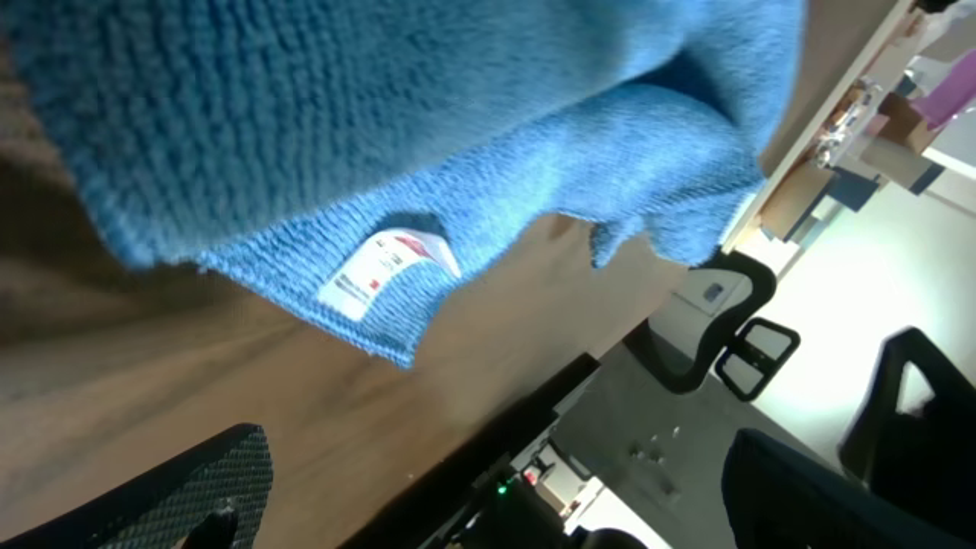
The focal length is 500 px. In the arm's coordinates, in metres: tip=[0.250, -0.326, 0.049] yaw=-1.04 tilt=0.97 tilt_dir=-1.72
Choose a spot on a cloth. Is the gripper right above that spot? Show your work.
Cloth: pixel (269, 127)
Where the gripper would land: (313, 289)
Error right in the picture: about 0.000 m
Error up in the picture: about 0.059 m
Picture right, in the arm's axes = (cos(yaw), sin(yaw)) = (cos(-1.04), sin(-1.04)) = (0.506, -0.862)
Picture up, in the arm's axes = (-sin(yaw), cos(yaw)) = (0.862, 0.506)
Move = error right * picture right + error up * picture up = 0.000 * (0.506, -0.862) + 0.059 * (0.862, 0.506) = (0.051, 0.030) m
New position = tip + move = (0.250, -0.326) + (0.051, 0.030) = (0.301, -0.296) m
Length of the move = sqrt(0.051^2 + 0.030^2) = 0.059 m
Lined up (within 0.02 m)? 0.059 >= 0.02, so no
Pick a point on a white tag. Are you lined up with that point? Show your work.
White tag: pixel (394, 249)
Where the gripper would land: (313, 289)
Error right in the picture: about 0.022 m
Error up in the picture: about -0.007 m (as if seen from straight overhead; perspective puts the point's pixel above the landing spot)
Picture right, in the arm's axes = (cos(yaw), sin(yaw)) = (cos(-1.04), sin(-1.04)) = (0.506, -0.862)
Picture up, in the arm's axes = (-sin(yaw), cos(yaw)) = (0.862, 0.506)
Move = error right * picture right + error up * picture up = 0.022 * (0.506, -0.862) + (-0.007) * (0.862, 0.506) = (0.005, -0.023) m
New position = tip + move = (0.250, -0.326) + (0.005, -0.023) = (0.255, -0.349) m
Length of the move = sqrt(0.005^2 + (-0.023)^2) = 0.024 m
Lined up (within 0.02 m)? 0.024 >= 0.02, so no
